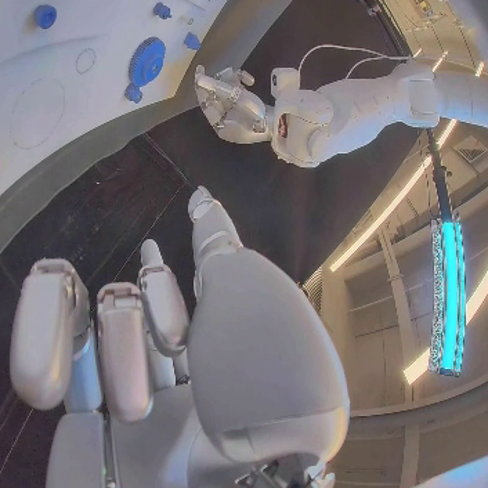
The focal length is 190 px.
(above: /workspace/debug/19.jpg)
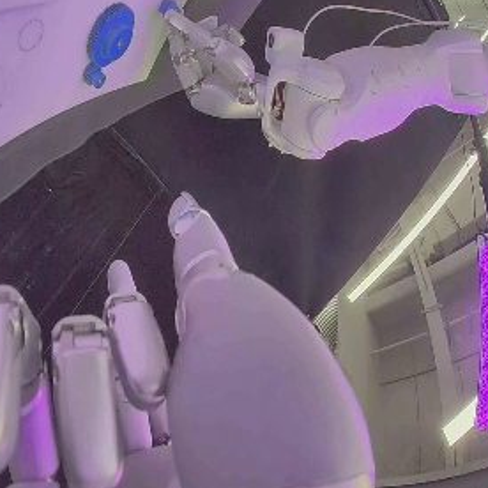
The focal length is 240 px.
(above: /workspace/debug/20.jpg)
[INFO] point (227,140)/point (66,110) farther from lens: Point (227,140).
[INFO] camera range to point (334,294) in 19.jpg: 2.1 metres.
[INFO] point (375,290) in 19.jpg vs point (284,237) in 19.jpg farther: Point (375,290) in 19.jpg.
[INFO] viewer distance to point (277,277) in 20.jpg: 1.3 metres.
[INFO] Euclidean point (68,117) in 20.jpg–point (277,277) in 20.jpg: 1.2 metres.
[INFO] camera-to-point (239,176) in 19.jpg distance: 1.1 metres.
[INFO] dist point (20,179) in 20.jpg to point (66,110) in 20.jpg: 0.1 metres.
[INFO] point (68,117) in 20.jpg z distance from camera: 0.2 metres.
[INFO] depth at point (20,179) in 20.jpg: 0.2 metres.
